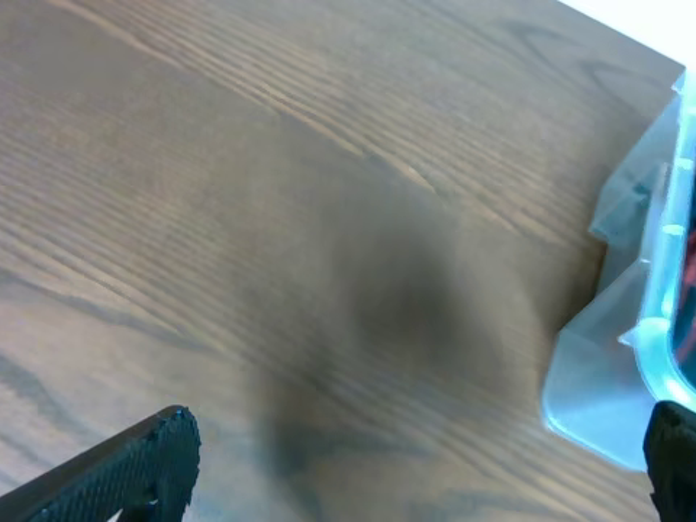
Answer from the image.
(1) For the next grasp on the container seen at (614, 374), shift left or shift right?
a. left
b. right
Solution: b
(2) How far forward along the approach axis does the container seen at (614, 374) sit relative to the gripper's fingertips?
a. 0.063 m
b. 0.125 m
Solution: b
